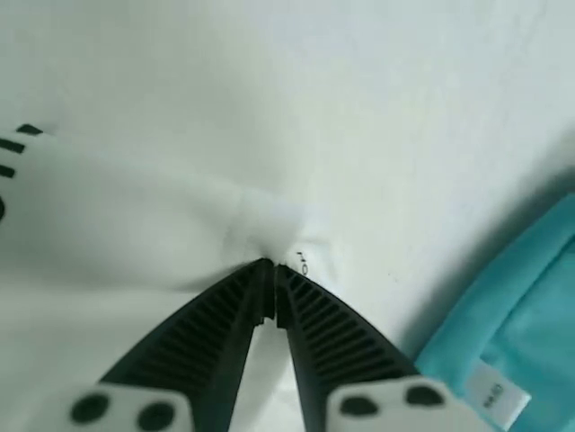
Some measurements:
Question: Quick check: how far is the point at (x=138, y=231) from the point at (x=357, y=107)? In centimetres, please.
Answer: approx. 7.5 cm

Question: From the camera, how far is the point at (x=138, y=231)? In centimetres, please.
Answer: approx. 12.6 cm

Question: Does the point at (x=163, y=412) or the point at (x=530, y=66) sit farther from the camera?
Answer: the point at (x=530, y=66)

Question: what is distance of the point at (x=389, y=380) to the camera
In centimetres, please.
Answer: approx. 8.5 cm

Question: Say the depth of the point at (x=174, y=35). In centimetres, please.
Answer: approx. 10.5 cm

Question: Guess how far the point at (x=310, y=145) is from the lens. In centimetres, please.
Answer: approx. 11.5 cm

